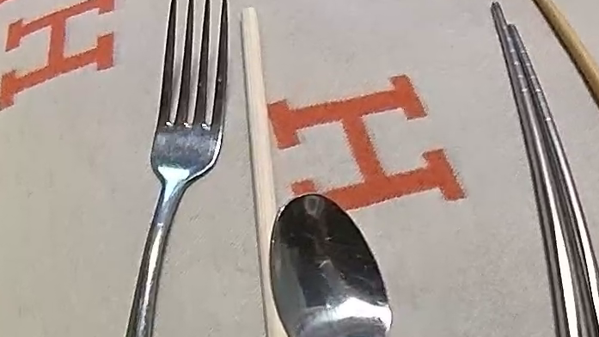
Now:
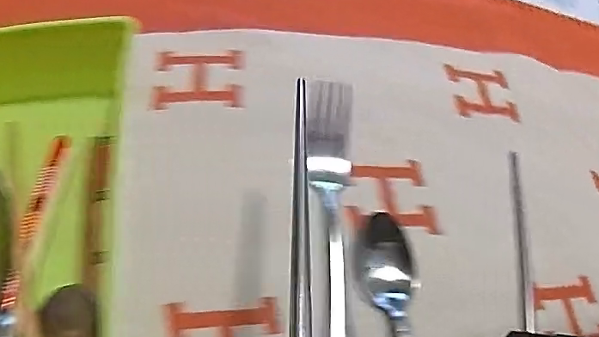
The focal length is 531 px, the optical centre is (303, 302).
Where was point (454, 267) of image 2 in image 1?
[495, 251]
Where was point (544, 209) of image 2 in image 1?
out of view
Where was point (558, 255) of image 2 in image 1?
out of view
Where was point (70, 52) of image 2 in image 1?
out of view
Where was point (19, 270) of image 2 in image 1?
out of view
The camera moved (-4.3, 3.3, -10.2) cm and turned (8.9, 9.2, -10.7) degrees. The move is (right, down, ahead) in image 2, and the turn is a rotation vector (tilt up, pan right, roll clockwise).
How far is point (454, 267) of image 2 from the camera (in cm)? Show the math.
Same point in image 1: (495, 251)
Lens distortion: too large to triangulate
Depth ~ 24.9 cm
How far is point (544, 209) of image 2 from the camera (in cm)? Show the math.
Same point in image 1: out of view, so can't triangulate
Depth ~ 27.7 cm
